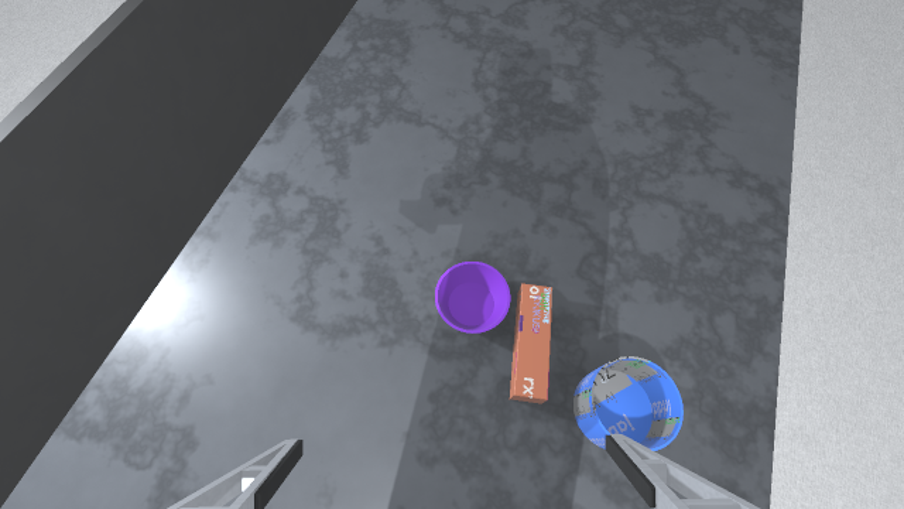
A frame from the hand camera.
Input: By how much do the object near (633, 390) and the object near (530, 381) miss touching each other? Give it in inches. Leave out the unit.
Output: 1.3
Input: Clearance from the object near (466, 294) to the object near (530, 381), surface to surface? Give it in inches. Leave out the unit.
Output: 0.4
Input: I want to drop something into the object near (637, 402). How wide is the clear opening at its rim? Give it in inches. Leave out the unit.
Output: 3.1
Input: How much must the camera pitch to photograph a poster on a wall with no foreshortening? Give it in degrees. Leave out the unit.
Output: 66
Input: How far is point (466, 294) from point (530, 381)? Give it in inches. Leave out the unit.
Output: 4.7
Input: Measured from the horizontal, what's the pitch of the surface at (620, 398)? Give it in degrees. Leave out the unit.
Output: 0
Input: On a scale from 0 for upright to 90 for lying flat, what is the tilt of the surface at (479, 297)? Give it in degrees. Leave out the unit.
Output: 90
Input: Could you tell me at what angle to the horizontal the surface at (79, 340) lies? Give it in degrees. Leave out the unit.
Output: 90
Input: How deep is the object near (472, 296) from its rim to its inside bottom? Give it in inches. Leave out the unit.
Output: 1.0
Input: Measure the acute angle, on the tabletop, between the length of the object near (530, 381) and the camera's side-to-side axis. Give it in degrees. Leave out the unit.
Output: 82
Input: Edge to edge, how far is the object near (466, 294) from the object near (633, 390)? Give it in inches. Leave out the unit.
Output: 4.0
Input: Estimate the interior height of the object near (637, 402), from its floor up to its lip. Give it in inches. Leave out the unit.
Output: 2.4
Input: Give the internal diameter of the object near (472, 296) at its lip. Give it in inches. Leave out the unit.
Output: 3.0
